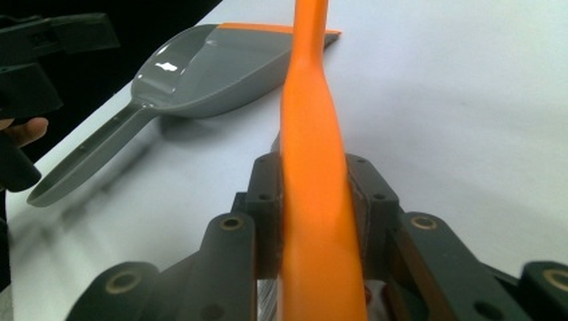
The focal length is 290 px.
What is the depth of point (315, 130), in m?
0.088
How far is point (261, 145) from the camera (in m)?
0.199
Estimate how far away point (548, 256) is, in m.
0.101
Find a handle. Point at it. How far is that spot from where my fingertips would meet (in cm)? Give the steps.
Where the fingertips would meet: at (306, 176), depth ≈ 11.2 cm
Handle: at (87, 158), depth ≈ 21.4 cm
Ahead = object depth - fingertip depth = 21.4 - 11.2 = 10.2 cm
Right of the fingertips ≈ -15.4 cm
Down from the fingertips ≈ -0.7 cm
Distance = √(ahead² + right² + down²) = √(10.2² + (-15.4)² + (-0.7)²) = 18.5 cm
